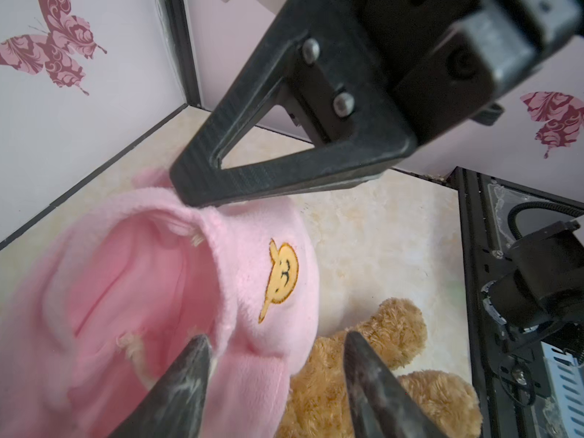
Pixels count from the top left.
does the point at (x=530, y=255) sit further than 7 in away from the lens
yes
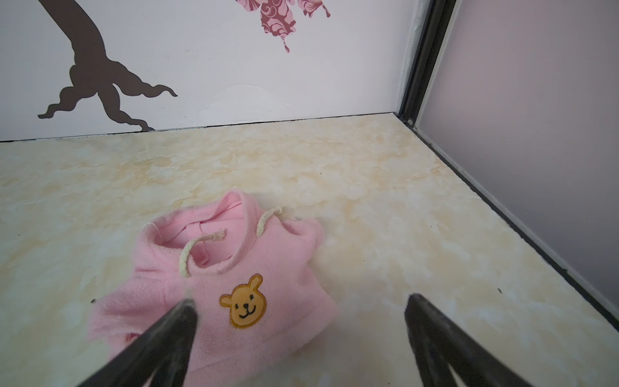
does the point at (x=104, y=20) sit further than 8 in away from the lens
yes
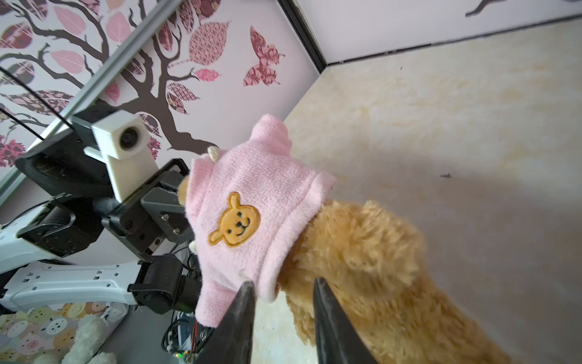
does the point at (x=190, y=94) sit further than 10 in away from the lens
yes
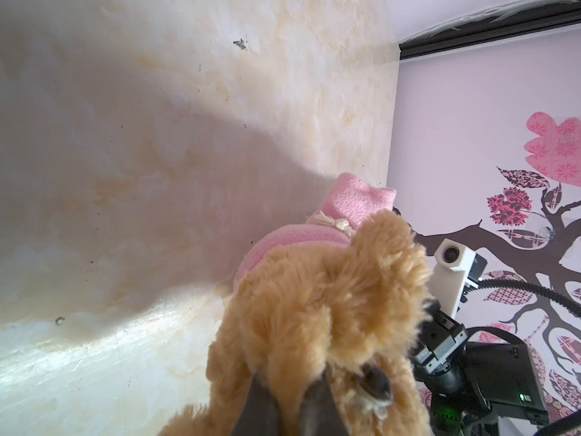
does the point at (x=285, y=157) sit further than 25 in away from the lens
no
